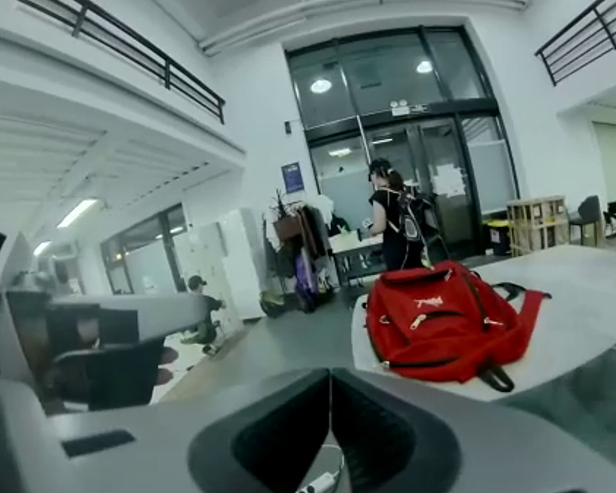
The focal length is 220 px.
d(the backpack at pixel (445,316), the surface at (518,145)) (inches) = 162.0
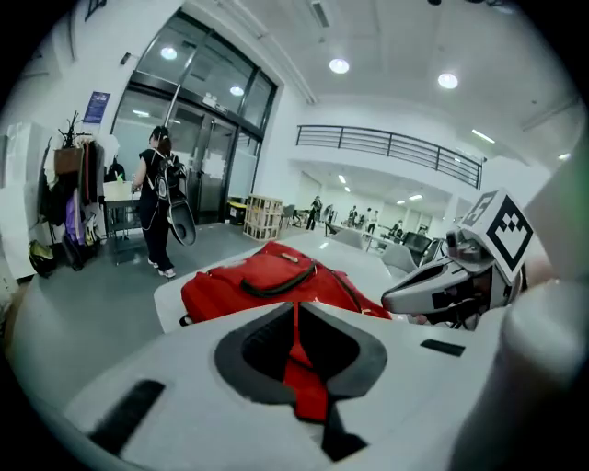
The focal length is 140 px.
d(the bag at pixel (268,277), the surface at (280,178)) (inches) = 178.7
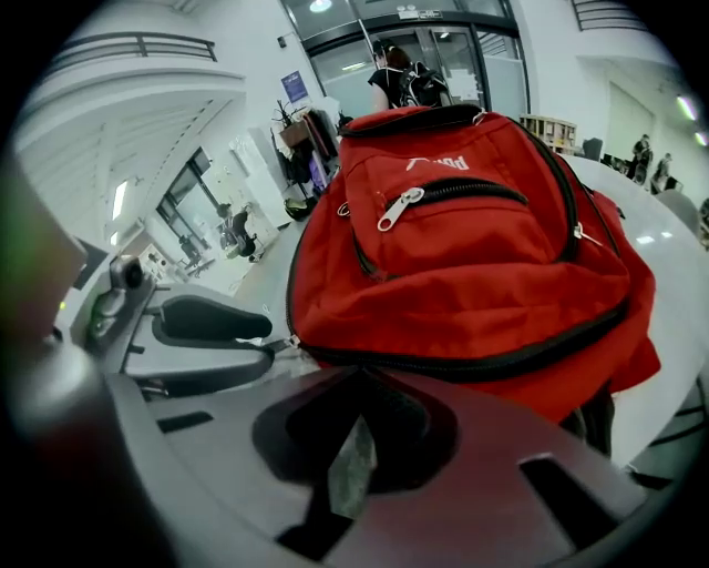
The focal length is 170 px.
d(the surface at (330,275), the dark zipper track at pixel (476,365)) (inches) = 5.4
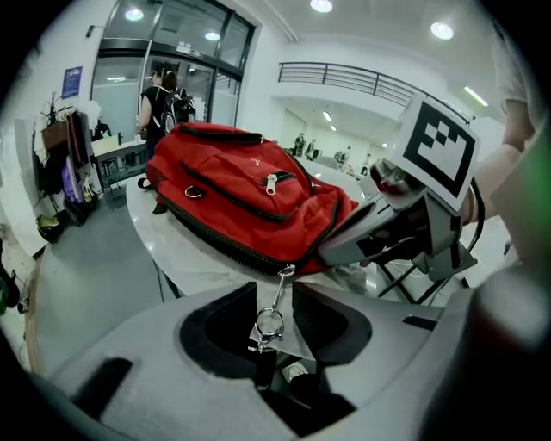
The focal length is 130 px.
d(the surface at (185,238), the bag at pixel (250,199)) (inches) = 4.1
